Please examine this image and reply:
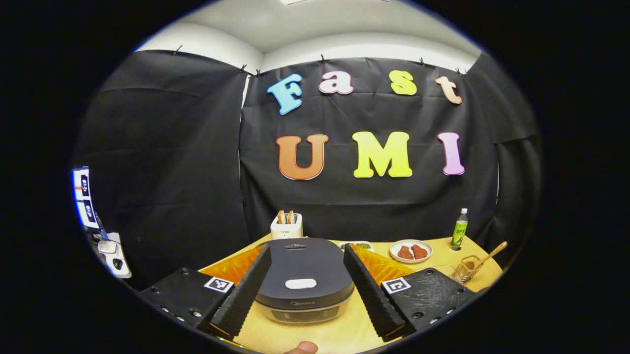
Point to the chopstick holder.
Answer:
(467, 267)

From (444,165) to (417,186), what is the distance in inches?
9.57

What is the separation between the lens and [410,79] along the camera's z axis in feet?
2.341

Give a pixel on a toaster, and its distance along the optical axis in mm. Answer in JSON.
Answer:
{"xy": [287, 226], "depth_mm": 562}

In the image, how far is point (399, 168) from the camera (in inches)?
31.07

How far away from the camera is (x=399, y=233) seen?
77.8 centimetres

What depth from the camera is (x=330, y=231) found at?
85.9 centimetres

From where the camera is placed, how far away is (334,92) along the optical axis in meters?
0.867

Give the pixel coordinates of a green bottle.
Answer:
(458, 235)

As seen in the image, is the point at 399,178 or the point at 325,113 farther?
the point at 325,113

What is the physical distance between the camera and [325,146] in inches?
34.91

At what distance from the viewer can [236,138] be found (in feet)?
3.051

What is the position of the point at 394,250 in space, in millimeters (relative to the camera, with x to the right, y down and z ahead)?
(349, 353, 535)

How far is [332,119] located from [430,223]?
3.130ft

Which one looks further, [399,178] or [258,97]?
[258,97]

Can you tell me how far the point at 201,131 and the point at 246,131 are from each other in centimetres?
32.5

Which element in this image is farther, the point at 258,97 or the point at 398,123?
the point at 258,97

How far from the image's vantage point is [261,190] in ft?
3.065

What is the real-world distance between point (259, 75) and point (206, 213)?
1.227 meters

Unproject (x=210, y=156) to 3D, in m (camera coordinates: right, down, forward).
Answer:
(-0.604, -0.148, 0.777)

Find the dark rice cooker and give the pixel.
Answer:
[300, 275]
